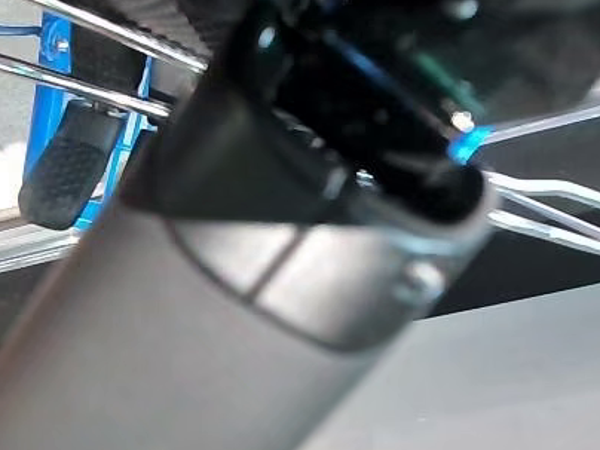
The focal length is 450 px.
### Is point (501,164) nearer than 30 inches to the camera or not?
yep

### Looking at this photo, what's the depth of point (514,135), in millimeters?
approximately 530 millimeters

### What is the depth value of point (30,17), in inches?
approximately 20.2 inches

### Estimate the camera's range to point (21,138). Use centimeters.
approximately 60.5 centimeters

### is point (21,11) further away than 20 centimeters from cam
yep

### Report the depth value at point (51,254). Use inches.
approximately 22.1 inches

